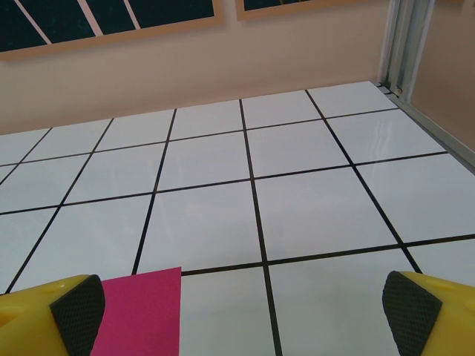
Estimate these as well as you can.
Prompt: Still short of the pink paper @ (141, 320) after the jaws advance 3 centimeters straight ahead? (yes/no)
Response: yes

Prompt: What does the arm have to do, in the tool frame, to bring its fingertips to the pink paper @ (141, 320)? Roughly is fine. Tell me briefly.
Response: Shift 7 centimeters left, 10 centimeters down and 6 centimeters forward.

